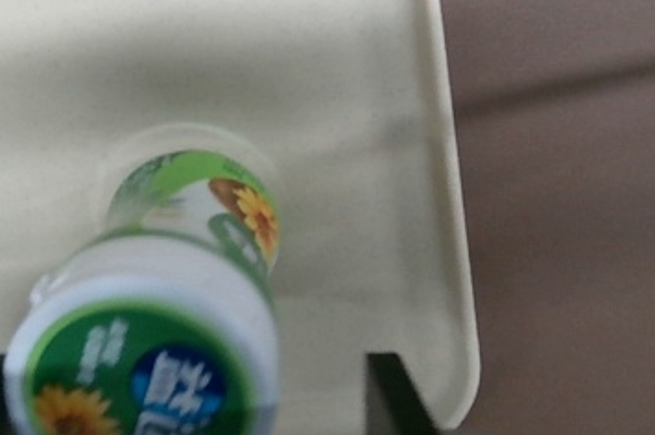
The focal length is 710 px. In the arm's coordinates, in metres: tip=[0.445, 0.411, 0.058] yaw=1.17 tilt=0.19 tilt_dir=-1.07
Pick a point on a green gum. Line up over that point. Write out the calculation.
Green gum: at (154, 354)
Where the gripper would land: (196, 370)
Error right in the image ≈ -0.003 m
Error up in the image ≈ 0.017 m
Image right, in the arm's axes = (cos(yaw), sin(yaw)) = (cos(1.17), sin(1.17)) = (0.390, 0.921)
Image up, in the arm's axes = (-sin(yaw), cos(yaw)) = (-0.921, 0.390)
Move = error right × image right + error up × image up = -0.003 × (0.390, 0.921) + 0.017 × (-0.921, 0.390) = (-0.017, 0.004) m
New position = tip + move = (0.445, 0.411) + (-0.017, 0.004) = (0.428, 0.415) m
Length of the move = √((-0.017)² + 0.004²) = 0.017 m
Already lined up (within 0.02 m)? 0.017 < 0.02, so yes
